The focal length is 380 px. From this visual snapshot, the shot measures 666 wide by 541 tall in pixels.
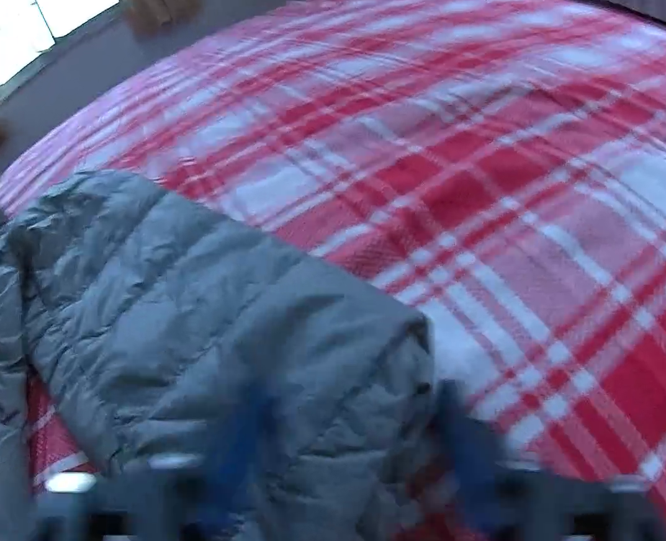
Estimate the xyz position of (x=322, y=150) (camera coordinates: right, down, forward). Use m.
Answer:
(-0.008, -0.084, 0.259)

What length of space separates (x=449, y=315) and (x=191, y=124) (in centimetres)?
38.9

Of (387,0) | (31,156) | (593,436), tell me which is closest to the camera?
(593,436)

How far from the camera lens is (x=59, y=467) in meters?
0.141

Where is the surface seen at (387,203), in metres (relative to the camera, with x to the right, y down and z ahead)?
(0.028, -0.035, 0.196)

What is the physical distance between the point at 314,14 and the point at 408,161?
75.2 centimetres

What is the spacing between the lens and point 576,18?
0.382 meters

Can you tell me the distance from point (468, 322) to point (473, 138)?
5.36 inches

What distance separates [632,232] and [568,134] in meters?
0.092

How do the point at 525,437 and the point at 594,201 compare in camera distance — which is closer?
the point at 525,437

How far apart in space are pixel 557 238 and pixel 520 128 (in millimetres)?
105

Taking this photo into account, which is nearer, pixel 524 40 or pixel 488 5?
pixel 524 40

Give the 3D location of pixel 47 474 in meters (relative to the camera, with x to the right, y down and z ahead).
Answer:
(-0.154, 0.105, 0.138)

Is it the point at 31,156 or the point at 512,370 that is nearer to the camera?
the point at 512,370

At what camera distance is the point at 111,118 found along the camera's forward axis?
2.166ft

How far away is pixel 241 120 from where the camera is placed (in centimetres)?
35.4

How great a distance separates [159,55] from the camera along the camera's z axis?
1.604 metres

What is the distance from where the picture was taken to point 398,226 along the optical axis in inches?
7.11

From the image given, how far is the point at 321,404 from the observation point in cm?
10.6

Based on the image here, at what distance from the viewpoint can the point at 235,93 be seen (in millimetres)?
431

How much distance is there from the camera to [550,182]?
0.175 meters

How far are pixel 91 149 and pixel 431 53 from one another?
21.27 inches

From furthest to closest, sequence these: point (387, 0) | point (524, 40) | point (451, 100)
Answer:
1. point (387, 0)
2. point (524, 40)
3. point (451, 100)
